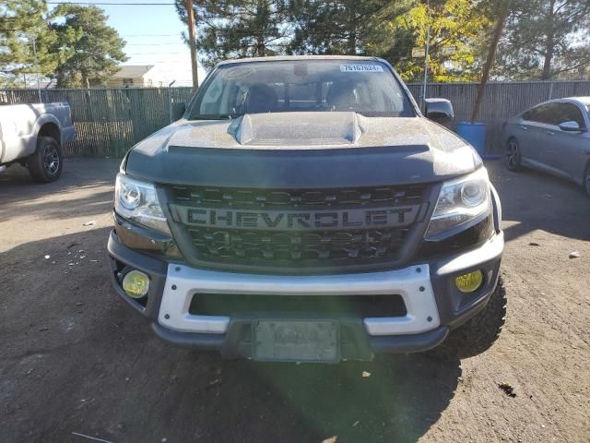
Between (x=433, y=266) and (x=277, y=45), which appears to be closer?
(x=433, y=266)

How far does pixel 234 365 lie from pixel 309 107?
73.8 inches

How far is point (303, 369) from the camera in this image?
2.91 m

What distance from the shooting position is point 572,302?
3.69m

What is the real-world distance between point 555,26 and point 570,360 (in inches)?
870

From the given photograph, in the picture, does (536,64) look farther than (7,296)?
Yes

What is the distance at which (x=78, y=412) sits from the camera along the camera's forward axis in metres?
2.54

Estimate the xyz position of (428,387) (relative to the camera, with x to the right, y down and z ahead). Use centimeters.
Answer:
(77, 96, 273)

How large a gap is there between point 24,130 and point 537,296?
8005 mm

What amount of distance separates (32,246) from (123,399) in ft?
11.0

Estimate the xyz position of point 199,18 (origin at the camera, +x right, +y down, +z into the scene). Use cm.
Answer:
(-315, -668, 1555)

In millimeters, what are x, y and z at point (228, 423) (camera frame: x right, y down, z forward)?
(-347, 1044, 2443)

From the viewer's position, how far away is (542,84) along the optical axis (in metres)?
12.0

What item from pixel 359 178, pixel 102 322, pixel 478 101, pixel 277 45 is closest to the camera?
pixel 359 178

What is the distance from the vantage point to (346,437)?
2334 millimetres

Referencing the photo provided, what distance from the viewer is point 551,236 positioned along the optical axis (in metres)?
5.34

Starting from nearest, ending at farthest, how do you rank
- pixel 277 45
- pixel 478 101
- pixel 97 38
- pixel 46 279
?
pixel 46 279
pixel 478 101
pixel 277 45
pixel 97 38

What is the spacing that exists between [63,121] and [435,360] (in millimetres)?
8782

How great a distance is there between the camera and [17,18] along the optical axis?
645 inches

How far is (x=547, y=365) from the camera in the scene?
2883mm

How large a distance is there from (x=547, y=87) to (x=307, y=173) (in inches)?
479

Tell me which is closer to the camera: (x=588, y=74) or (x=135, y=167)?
(x=135, y=167)

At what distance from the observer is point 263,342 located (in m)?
2.19
